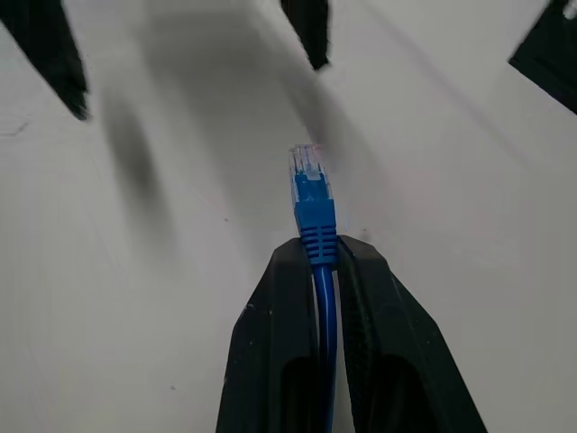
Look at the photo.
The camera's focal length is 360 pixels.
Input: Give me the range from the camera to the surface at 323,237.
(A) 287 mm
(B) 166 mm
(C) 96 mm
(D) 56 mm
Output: (C)
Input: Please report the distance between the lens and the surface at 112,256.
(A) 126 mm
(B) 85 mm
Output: (A)
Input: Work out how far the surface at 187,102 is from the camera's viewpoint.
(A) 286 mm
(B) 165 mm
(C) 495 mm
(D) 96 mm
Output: (B)
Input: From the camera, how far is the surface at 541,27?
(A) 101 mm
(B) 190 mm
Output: (B)
